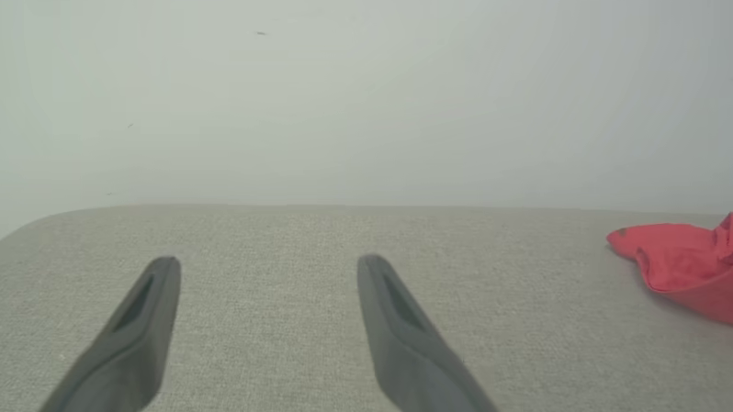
Which sits further from the lens, the point at 560,115 or the point at 540,376? Answer in JSON.
Answer:
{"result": "point at 560,115"}
Measured from the camera, is the point at 693,395 farther than the point at 261,190? Answer in JSON.
Answer:
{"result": false}
Hey, which is nearer the camera, the point at 401,384 or the point at 210,399? Answer in JSON.
Answer:
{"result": "point at 401,384"}
How far off is the point at 464,395 from whoever took this picture (centimeters)? Roughly is fine. Answer in JSON.
Answer:
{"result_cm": 7}
